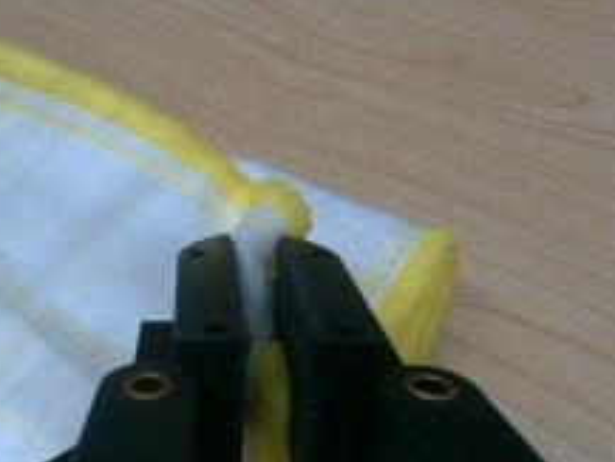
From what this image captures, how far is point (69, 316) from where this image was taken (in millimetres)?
96

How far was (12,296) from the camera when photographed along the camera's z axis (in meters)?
0.103

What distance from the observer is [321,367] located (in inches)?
2.87

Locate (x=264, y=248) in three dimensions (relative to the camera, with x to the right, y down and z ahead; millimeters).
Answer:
(-7, 3, 94)

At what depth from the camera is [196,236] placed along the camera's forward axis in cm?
9.5

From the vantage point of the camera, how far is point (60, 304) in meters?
0.096

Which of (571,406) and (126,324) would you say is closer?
(126,324)

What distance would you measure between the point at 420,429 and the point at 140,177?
58mm

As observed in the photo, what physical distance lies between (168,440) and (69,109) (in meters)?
0.065

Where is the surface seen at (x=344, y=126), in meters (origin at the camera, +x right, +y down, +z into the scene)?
(0.011, -0.035, 0.215)

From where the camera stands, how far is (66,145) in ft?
0.327

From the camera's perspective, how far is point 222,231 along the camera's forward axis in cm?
9.5

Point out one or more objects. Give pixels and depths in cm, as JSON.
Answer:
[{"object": "table", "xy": [511, 52], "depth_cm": 24.4}, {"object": "cloth", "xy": [18, 208], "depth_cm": 10.1}]

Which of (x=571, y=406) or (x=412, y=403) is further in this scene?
(x=571, y=406)

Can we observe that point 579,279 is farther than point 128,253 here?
Yes

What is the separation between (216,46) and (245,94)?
3.4 cm

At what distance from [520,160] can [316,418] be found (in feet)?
0.499

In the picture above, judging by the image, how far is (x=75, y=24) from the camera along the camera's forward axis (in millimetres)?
255
